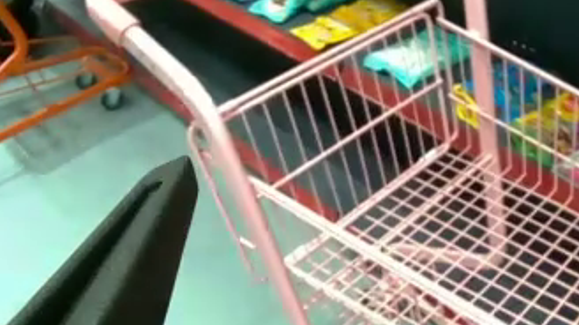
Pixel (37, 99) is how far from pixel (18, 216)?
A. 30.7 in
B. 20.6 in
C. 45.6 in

B. 20.6 in

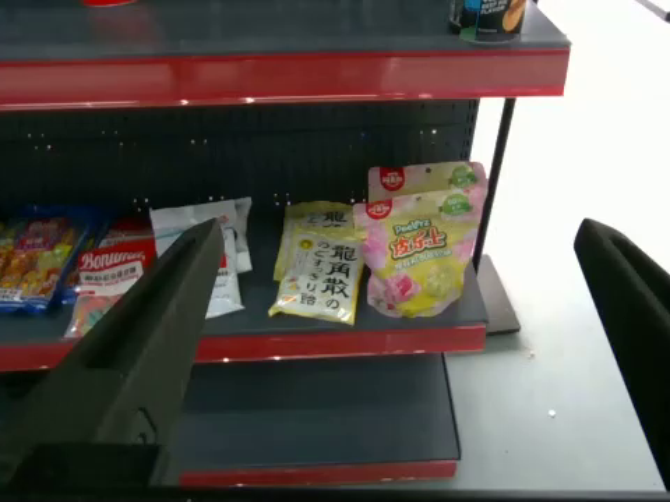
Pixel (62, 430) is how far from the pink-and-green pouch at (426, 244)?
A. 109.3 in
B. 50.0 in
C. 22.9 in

C. 22.9 in

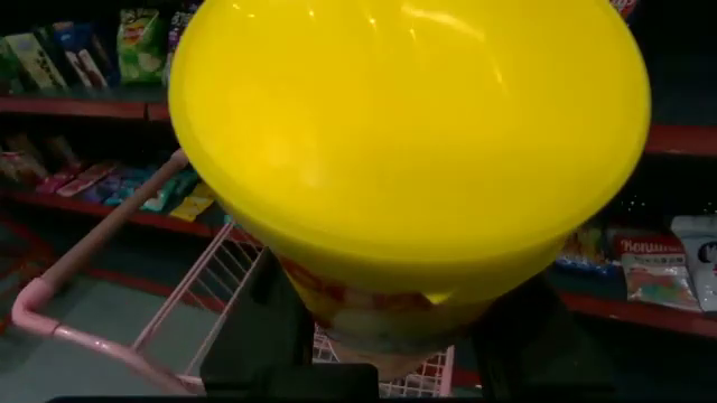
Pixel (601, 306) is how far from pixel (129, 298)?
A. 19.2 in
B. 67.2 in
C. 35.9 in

B. 67.2 in

